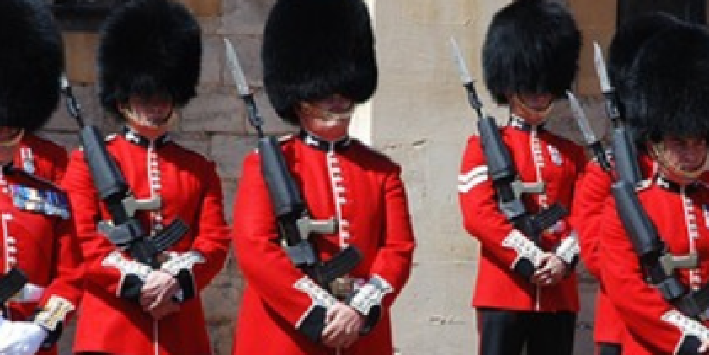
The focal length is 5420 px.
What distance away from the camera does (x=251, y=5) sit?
64.5ft

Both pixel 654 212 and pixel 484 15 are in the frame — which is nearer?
pixel 654 212

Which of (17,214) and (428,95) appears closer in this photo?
(17,214)

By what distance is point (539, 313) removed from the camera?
1688 centimetres

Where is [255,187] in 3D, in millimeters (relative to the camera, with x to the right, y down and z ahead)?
(-233, 24, 12736)

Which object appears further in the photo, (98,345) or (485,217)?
(485,217)

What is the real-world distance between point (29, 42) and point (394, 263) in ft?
3.35

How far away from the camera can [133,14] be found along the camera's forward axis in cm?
1455

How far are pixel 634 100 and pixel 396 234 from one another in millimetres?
1130

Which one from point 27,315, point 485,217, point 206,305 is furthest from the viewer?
point 206,305

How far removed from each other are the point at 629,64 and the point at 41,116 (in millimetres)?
4380

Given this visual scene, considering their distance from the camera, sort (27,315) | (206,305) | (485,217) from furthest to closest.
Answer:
(206,305)
(485,217)
(27,315)

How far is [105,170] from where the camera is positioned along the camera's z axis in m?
13.7

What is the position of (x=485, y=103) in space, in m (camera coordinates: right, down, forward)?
(0.46, -0.26, 19.00)

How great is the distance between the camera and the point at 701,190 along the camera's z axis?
13343mm

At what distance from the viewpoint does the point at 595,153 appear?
15.9 meters

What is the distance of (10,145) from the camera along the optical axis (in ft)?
41.0

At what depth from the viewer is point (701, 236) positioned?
13178 millimetres

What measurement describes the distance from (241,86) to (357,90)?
2.65 ft

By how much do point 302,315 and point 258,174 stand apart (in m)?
0.38

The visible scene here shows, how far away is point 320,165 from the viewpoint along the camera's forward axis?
506 inches

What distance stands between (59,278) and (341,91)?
1.06 metres

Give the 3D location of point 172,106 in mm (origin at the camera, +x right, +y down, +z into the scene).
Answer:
(-479, -186, 14283)
